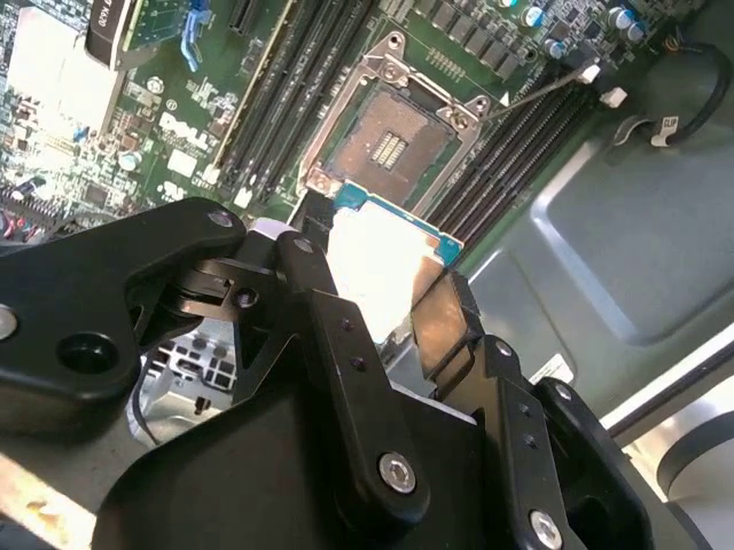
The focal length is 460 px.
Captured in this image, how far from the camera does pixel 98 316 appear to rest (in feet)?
0.213

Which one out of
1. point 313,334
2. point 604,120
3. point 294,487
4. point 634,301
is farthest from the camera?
point 604,120

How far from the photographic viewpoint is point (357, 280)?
14.8cm

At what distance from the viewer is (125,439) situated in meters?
0.062

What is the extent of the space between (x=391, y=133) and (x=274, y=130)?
2.46 inches

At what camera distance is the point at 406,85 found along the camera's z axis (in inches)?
9.10

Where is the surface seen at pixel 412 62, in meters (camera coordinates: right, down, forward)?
(0.023, -0.107, 0.228)

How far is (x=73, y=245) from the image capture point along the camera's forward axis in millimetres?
74

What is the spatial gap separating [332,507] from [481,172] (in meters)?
0.228

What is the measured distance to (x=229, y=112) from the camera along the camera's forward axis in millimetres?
239

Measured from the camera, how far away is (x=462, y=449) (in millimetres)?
85

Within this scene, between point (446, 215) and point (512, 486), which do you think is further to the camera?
point (446, 215)

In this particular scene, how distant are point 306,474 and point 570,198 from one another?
0.234m

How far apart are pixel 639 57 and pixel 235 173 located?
8.65 inches

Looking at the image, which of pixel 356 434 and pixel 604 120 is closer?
pixel 356 434

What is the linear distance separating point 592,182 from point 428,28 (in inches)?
4.63

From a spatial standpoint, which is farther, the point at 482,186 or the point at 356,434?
the point at 482,186

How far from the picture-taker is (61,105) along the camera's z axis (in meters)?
0.228

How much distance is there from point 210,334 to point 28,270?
0.964ft

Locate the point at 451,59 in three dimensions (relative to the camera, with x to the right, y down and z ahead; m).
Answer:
(0.043, -0.109, 0.227)

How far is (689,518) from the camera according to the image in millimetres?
297

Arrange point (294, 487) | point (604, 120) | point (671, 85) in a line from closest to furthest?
1. point (294, 487)
2. point (671, 85)
3. point (604, 120)

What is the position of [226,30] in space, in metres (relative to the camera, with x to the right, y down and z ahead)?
(-0.068, -0.119, 0.218)
